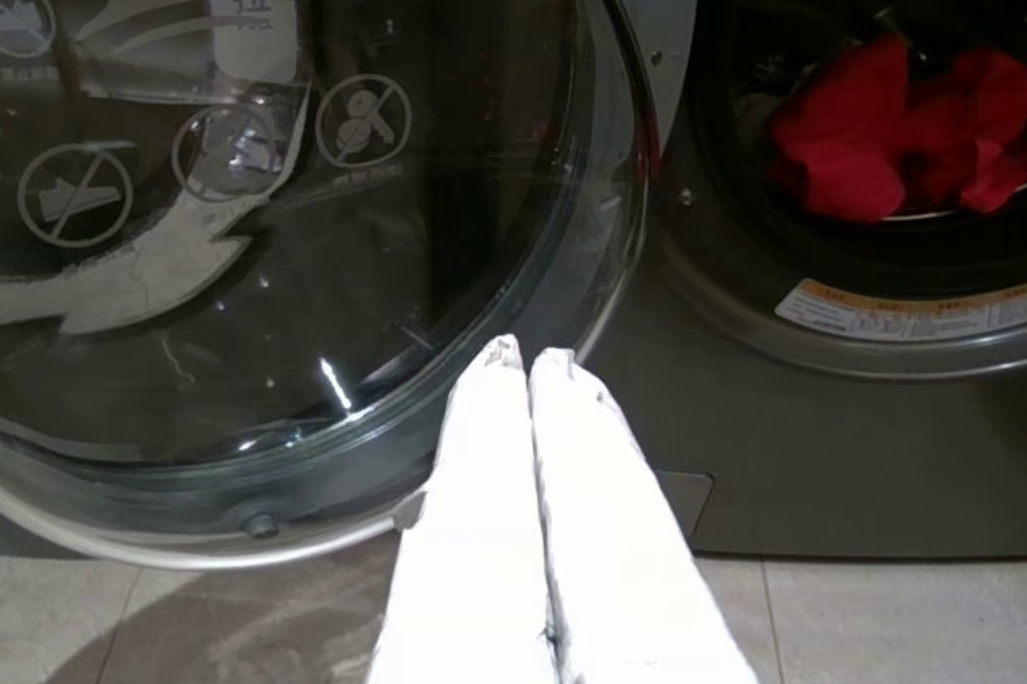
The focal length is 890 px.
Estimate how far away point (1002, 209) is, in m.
0.756
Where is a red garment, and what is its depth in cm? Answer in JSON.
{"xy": [884, 142], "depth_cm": 74.8}
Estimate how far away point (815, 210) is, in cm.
76.0
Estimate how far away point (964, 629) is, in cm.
92.0
